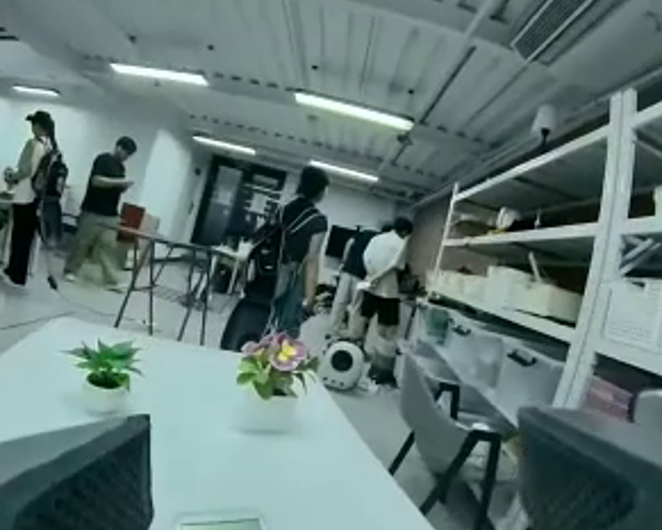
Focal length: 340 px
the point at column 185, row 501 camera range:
1 foot
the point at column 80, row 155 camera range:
15 feet
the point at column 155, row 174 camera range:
15 feet
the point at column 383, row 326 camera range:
12 feet
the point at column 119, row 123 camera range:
15 feet
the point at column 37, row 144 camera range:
8 feet
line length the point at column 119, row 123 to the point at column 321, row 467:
19 feet
